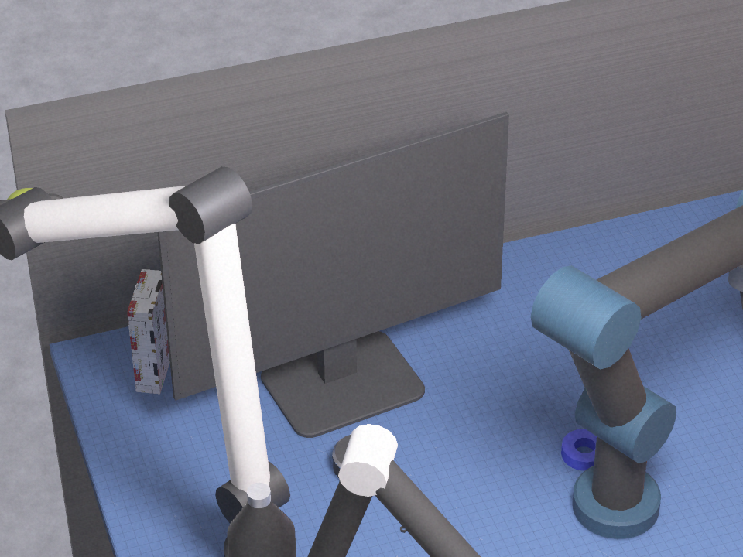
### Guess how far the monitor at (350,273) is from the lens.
From the viewpoint of this photo, the monitor at (350,273) is 3.05 m away.

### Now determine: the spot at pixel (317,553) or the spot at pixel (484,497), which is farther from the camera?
Out of the spot at pixel (317,553) and the spot at pixel (484,497), the one further from the camera is the spot at pixel (484,497).

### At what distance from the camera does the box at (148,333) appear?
The distance from the camera to the box at (148,333) comes out to 3.10 m.

